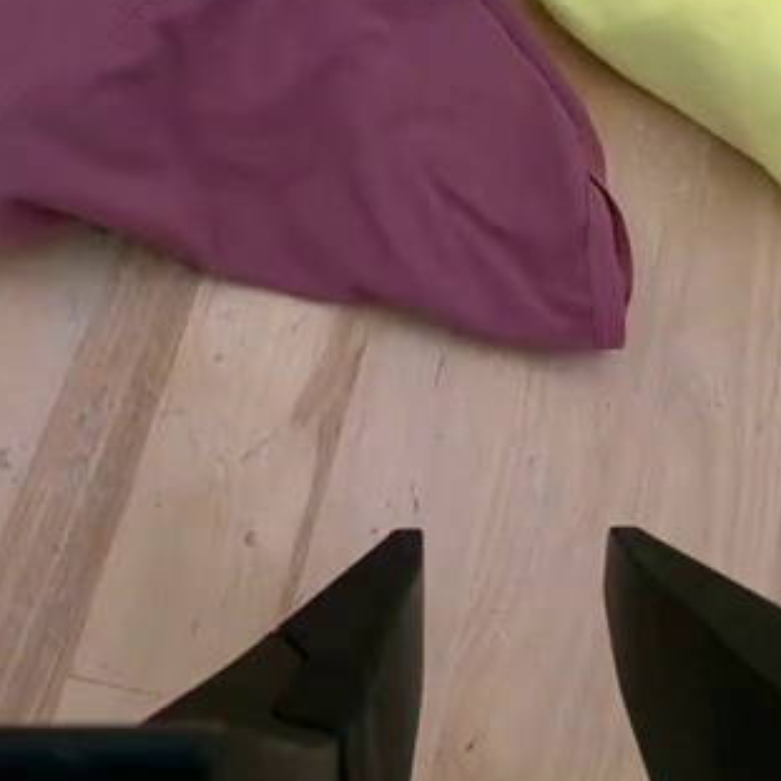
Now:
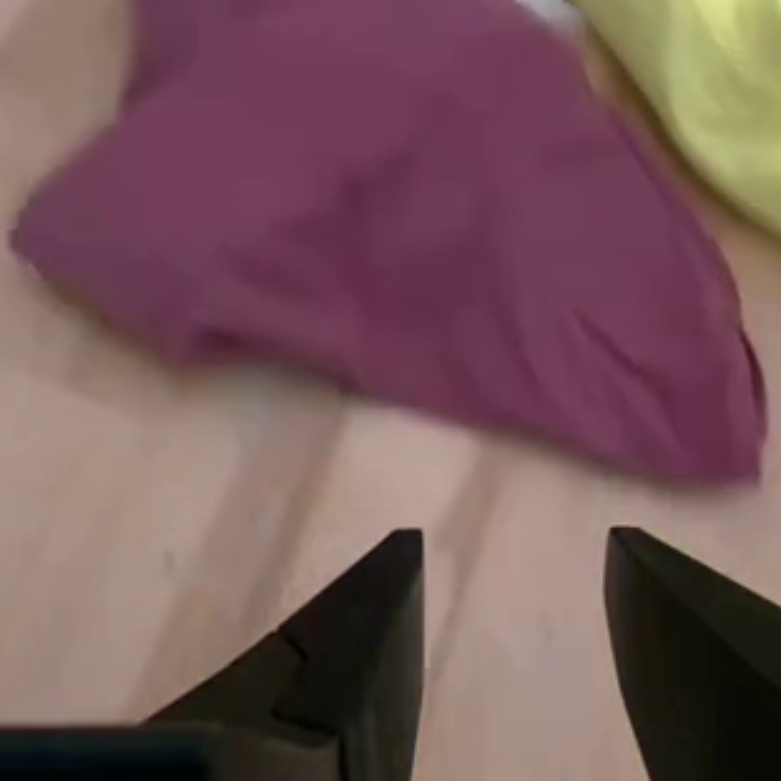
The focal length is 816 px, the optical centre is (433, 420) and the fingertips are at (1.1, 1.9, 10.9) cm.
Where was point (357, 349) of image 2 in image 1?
[191, 222]
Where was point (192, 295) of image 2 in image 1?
out of view
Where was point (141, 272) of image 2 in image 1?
out of view
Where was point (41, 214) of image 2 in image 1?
out of view
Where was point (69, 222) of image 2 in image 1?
out of view
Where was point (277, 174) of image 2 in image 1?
[75, 19]
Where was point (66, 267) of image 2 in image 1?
out of view
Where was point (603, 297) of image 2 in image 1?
[458, 154]
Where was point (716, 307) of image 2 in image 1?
[578, 163]
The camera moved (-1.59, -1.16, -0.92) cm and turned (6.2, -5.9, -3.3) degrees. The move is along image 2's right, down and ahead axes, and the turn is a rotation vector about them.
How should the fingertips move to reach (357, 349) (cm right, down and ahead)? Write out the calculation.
Match in image 1: (191, 222)
Lens distortion: small
Without the rotation = (191, 222) rotated by (-6.2, 5.9, 3.3) degrees = (293, 306)
Shift in x = 293 - 357 = -64 px
Pixels from centre = 293 - 433 = -140 px
Depth = (focal length · move right - pixels from centre · move ahead) / shift = (816 · (-1.59) - (-140) · (-0.92)) / (-64) = (-1297.44 - 128.8) / (-64) = -1426.24 / (-64) = 22.3 cm
Right of the camera = (x - centre x) · depth / focal length = (357 - 433) · 22.3 / 816 = -2.1 cm
Down from the camera = (y - centre y) · depth / focal length = (349 - 420) · 22.3 / 816 = -1.9 cm
From the fingertips = (right, down, depth) - fingertips = (-2.1, -1.9, 22.3) - (1.1, 1.9, 10.9) = (-3.2, -3.8, 11.4) cm
Would closing now pinch that exact spot? no
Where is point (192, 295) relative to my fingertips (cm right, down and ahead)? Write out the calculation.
Match in image 1: out of view, so can't triangulate
Estimated depth ≈ 20.1 cm
Right of the camera = (x - centre x) · depth / focal length = (192 - 433) · 20.1 / 816 = -5.9 cm
Down from the camera = (y - centre y) · depth / focal length = (295 - 420) · 20.1 / 816 = -3.1 cm
From the fingertips = (right, down, depth) - fingertips = (-5.9, -3.1, 20.1) - (1.1, 1.9, 10.9) = (-7.0, -5.0, 9.2) cm
Would closing now pinch that exact spot? no
